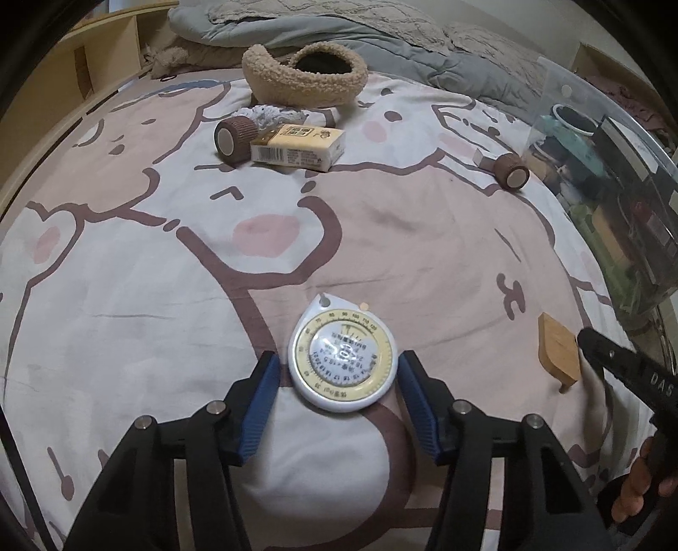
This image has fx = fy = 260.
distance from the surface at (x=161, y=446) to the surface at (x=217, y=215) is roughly 15.8 centimetres
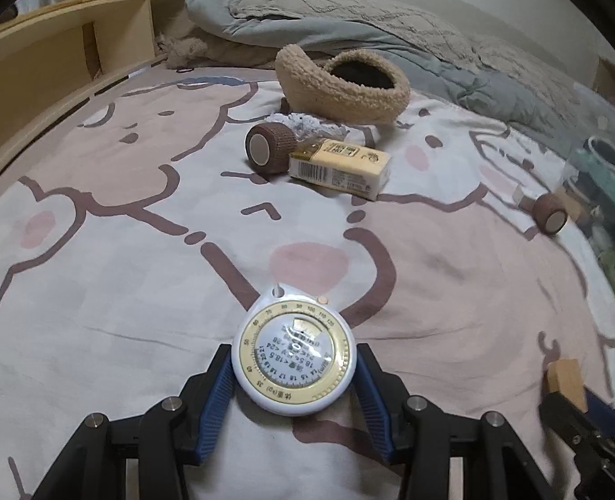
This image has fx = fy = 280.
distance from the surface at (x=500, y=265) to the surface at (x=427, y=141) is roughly 18.1 centimetres
